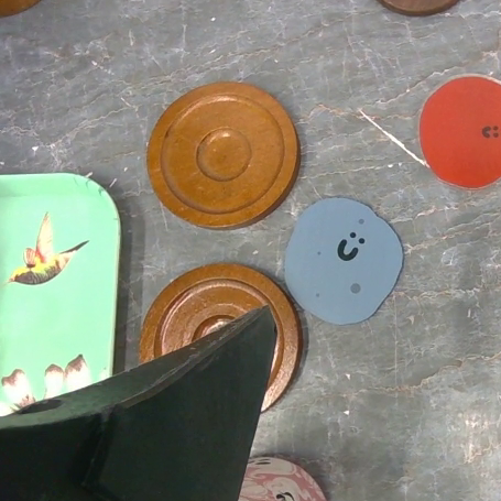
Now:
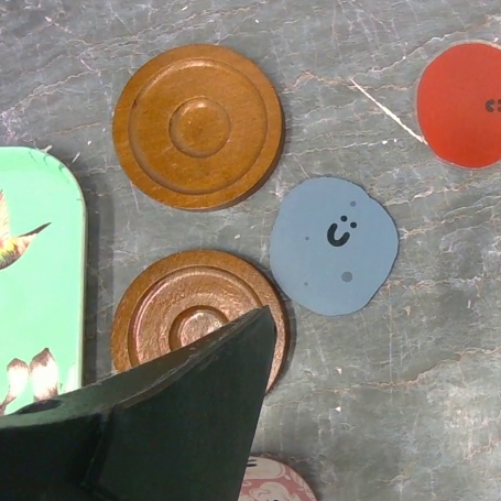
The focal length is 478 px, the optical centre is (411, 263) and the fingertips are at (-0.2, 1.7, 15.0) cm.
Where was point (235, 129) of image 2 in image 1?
[255, 156]
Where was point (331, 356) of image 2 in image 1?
[341, 362]
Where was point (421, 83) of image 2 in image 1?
[423, 112]
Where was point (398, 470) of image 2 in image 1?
[402, 472]
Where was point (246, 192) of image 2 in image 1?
[263, 211]
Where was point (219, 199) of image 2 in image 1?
[240, 218]
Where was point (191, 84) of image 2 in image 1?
[217, 116]
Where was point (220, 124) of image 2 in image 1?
[242, 152]
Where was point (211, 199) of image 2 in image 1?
[233, 218]
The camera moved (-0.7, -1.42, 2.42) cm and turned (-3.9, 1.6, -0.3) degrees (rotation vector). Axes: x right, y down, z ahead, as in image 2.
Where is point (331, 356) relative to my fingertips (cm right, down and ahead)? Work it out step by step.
Same point in image 1: (341, 362)
Lens distortion: small
Without the rotation = (341, 362) rotated by (3.9, -1.6, 0.3) degrees = (328, 328)
Shift in y = 328 − 356 = -28 px
Pixels from centre = 328 − 263 = 65 px
Depth = (focal length × move down − pixels from centre × move ahead) ÷ shift = (478 × (-1.42) − 65 × 2.42) ÷ (-28) = (-678.76 − 157.3) ÷ (-28) = -836.06 ÷ (-28) = 29.9 cm
Right of the camera = (x − centre x) × depth ÷ focal length = (331 − 411) × 29.9 ÷ 478 = -5.0 cm
Down from the camera = (y − centre y) × depth ÷ focal length = (356 − 263) × 29.9 ÷ 478 = 5.8 cm
From the fingertips = (right, down, depth) − fingertips = (-5.0, 5.8, 29.9) − (-0.2, 1.7, 15.0) = (-4.8, 4.1, 14.9) cm
Between the fingers? no
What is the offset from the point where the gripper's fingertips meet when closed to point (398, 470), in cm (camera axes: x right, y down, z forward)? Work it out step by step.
Same point in image 1: (402, 472)
Lens distortion: small
Without the rotation = (402, 472) rotated by (3.9, -1.6, 0.3) degrees = (388, 434)
Shift in y = 434 − 470 = -36 px
Pixels from centre = 434 − 263 = 171 px
Depth = (focal length × move down − pixels from centre × move ahead) ÷ shift = (478 × (-1.42) − 171 × 2.42) ÷ (-36) = (-678.76 − 413.82) ÷ (-36) = -1092.58 ÷ (-36) = 30.3 cm
Right of the camera = (x − centre x) × depth ÷ focal length = (398 − 411) × 30.3 ÷ 478 = -0.8 cm
Down from the camera = (y − centre y) × depth ÷ focal length = (470 − 263) × 30.3 ÷ 478 = 13.1 cm
From the fingertips = (right, down, depth) − fingertips = (-0.8, 13.1, 30.3) − (-0.2, 1.7, 15.0) = (-0.6, 11.4, 15.3) cm
Between the fingers? no
